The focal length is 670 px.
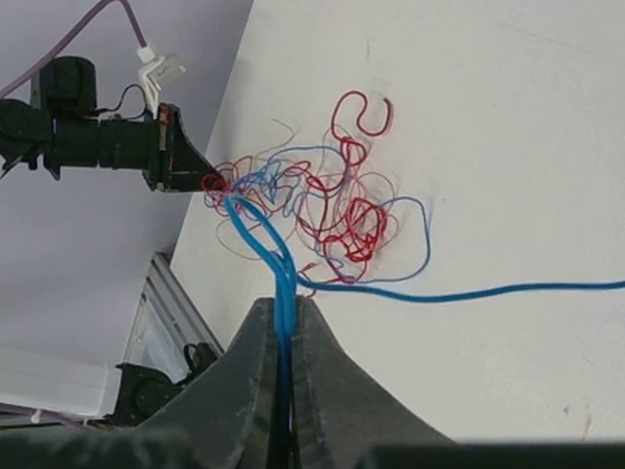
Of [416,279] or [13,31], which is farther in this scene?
[13,31]

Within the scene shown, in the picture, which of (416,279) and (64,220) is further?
(64,220)

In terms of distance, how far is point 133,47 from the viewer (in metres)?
0.846

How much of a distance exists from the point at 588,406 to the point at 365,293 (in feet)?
0.749

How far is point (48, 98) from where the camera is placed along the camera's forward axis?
0.709m

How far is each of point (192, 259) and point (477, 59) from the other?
504 mm

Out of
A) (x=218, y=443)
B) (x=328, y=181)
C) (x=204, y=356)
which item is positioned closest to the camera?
(x=218, y=443)

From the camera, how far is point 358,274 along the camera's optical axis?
24.39 inches

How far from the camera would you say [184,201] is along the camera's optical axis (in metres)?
0.994

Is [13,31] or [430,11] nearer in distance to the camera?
[430,11]

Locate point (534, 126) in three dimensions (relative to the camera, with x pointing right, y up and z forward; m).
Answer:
(0.158, 0.078, 0.481)

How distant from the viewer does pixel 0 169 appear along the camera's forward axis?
65.4 centimetres

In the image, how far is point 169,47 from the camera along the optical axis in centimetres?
87.1

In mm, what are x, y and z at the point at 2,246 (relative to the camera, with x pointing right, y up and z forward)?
(-419, -17, 885)

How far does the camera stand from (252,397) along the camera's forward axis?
0.088m

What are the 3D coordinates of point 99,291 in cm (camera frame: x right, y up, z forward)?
(-32.1, -8.6, 99.7)

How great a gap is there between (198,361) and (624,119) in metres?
0.580

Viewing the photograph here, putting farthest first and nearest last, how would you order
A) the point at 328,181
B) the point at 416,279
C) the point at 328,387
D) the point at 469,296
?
the point at 328,181, the point at 416,279, the point at 469,296, the point at 328,387

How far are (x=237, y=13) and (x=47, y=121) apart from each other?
32.8cm

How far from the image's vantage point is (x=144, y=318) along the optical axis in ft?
3.353

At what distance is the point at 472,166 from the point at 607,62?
12.3cm

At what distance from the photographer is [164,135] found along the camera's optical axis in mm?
743
